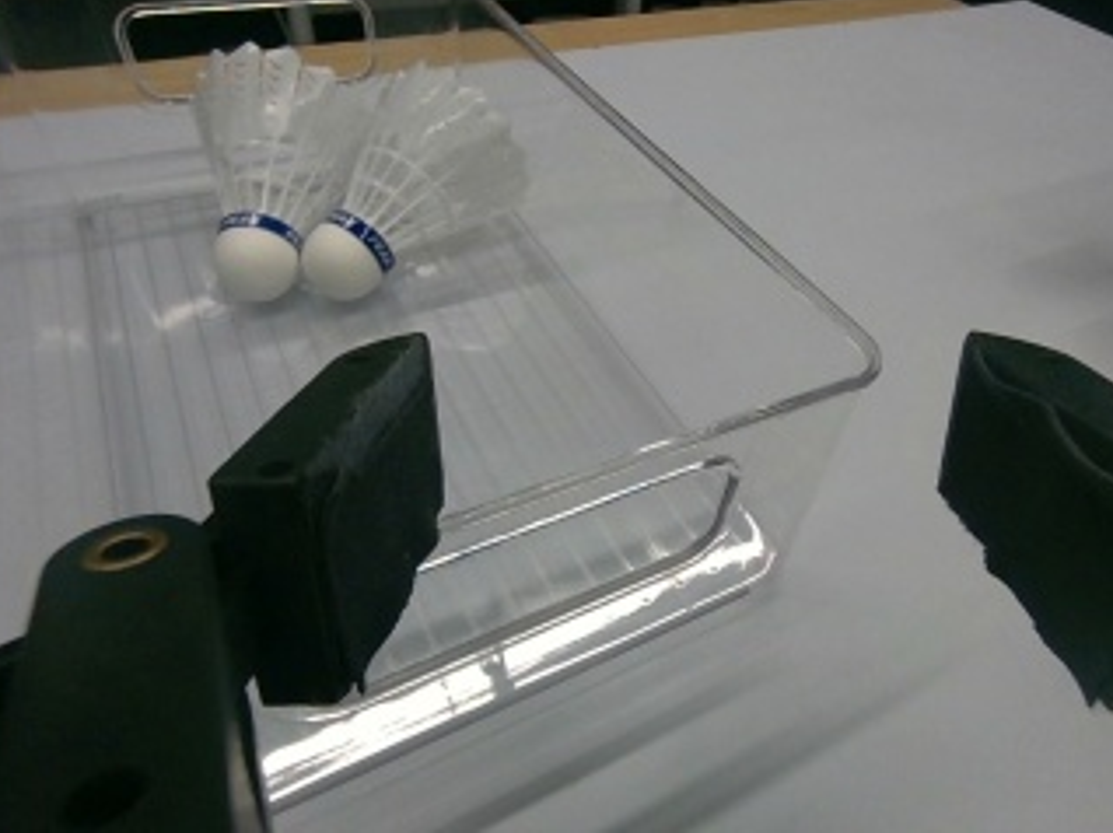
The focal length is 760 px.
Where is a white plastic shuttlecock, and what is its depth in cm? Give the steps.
Position in the image: (271, 106)
Edge pixels: (267, 55), (297, 273)
Span in the image = √((297 − 267)² + (273 − 55)²) = 220 px
Actual span ≈ 7.4 cm
Distance = focal length × actual span / span in the image = 760 × 7.4 / 220 = 25.6 cm
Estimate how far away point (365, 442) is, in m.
0.081
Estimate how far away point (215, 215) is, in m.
0.294
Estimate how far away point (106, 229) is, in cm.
28.0
